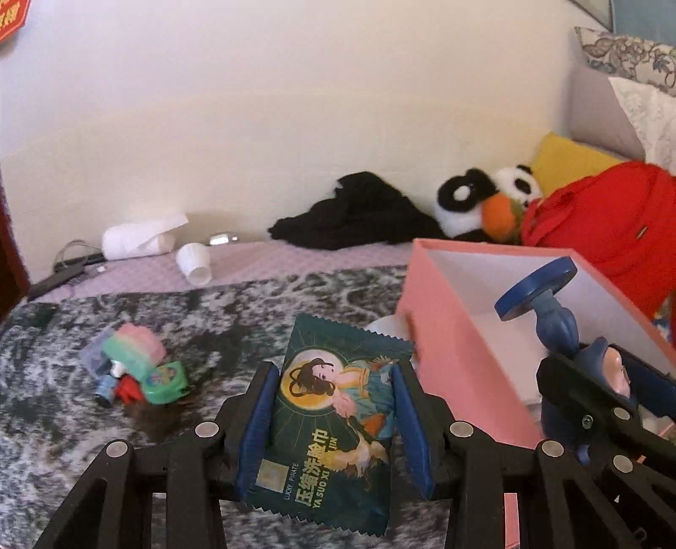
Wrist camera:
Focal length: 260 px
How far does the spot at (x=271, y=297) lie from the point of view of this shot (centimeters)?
46 centimeters

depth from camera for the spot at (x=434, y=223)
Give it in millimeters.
677 millimeters

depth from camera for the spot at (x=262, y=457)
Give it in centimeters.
8 centimeters

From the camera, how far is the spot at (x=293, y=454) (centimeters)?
9 centimeters

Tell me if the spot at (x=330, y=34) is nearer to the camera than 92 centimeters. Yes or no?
yes

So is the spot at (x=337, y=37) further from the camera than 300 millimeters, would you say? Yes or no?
yes

